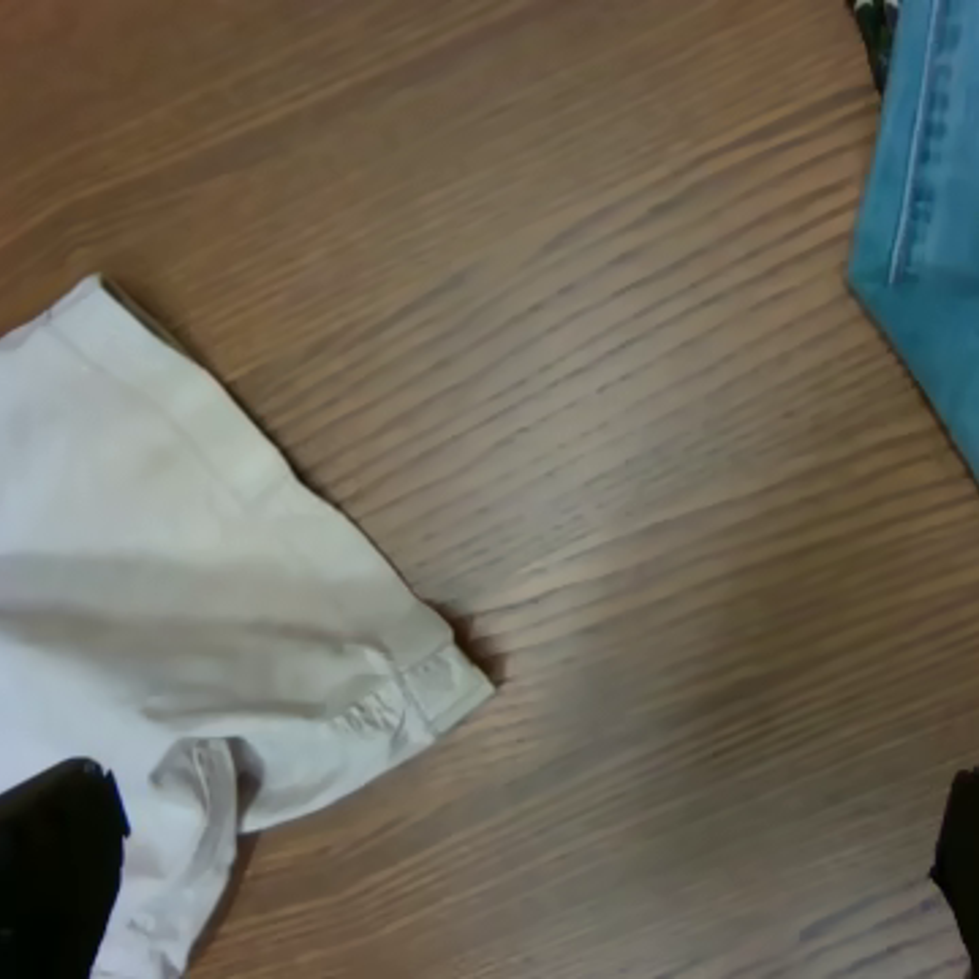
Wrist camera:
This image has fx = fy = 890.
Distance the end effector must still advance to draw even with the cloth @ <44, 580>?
The cloth @ <44, 580>: 255 millimeters.

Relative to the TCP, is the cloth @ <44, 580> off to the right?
No

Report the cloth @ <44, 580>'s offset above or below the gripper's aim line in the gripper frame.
The gripper should go 124 millimeters down.

